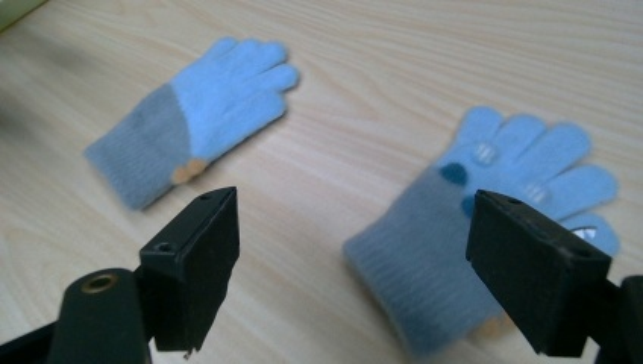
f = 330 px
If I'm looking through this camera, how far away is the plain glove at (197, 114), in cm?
That's 19.7 cm.

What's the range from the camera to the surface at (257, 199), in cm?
Looks like 17.8 cm.

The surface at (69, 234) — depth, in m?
0.183 m.

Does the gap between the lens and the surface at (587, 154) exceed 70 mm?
Yes

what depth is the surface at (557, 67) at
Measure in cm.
It's roughly 19.1 cm from the lens.

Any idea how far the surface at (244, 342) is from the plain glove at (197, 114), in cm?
That's roughly 12.9 cm.

